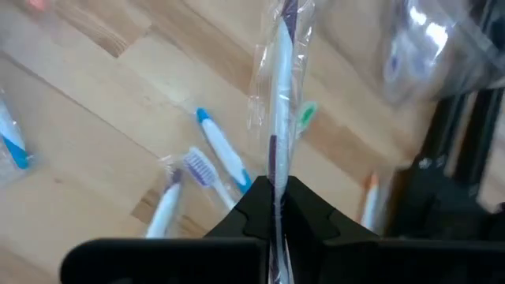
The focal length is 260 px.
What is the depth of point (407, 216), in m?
0.236
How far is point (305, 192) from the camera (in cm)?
8.8
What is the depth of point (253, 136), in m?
0.224
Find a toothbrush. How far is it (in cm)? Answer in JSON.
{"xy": [199, 165], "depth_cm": 20.1}
